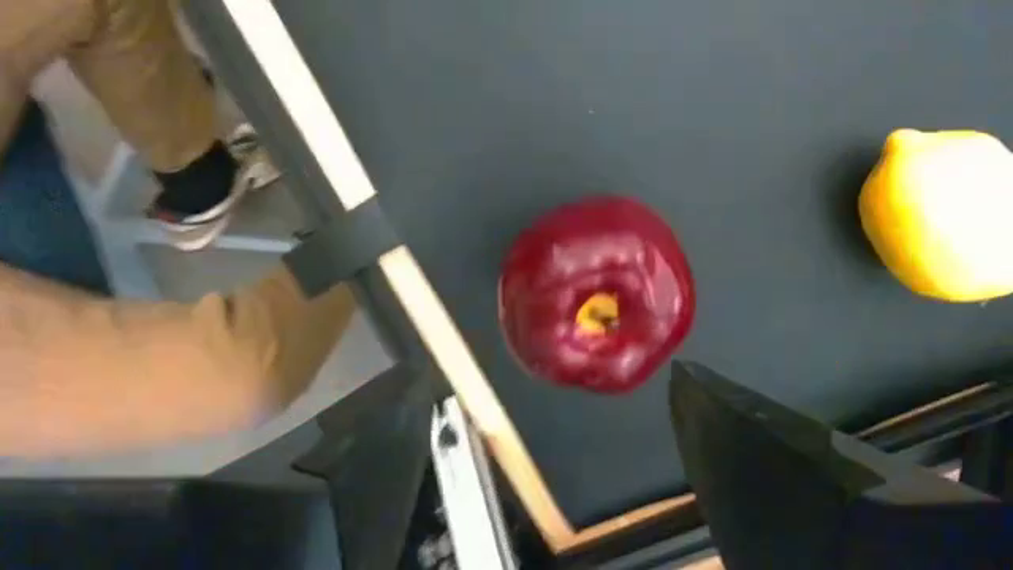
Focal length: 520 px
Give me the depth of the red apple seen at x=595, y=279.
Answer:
0.158 meters
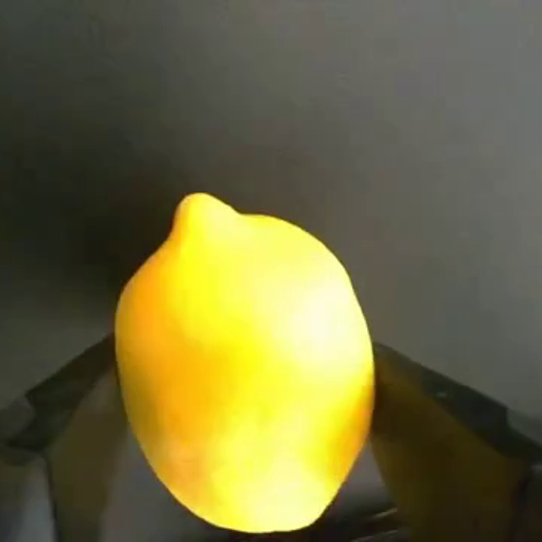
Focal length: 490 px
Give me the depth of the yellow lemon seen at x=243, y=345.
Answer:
0.082 meters
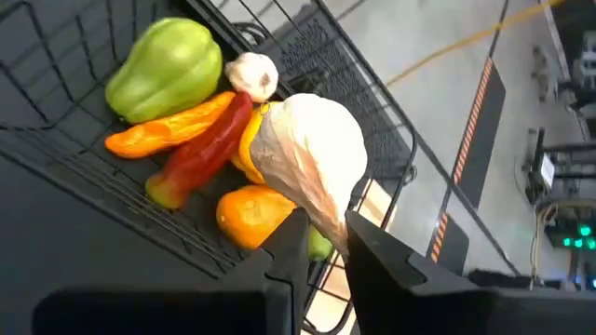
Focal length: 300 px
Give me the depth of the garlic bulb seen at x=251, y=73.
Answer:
0.280 meters
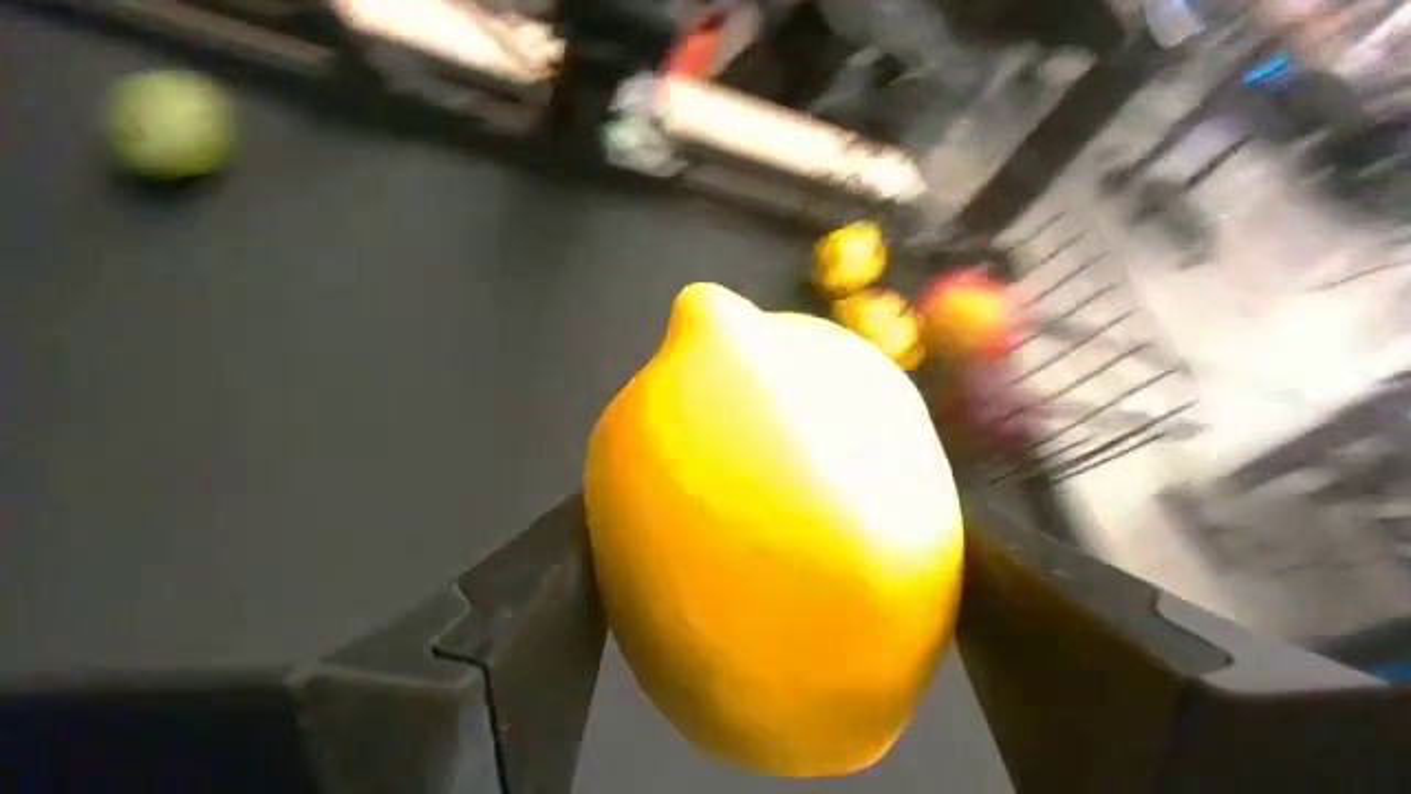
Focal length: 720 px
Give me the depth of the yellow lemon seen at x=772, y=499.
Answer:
0.078 meters
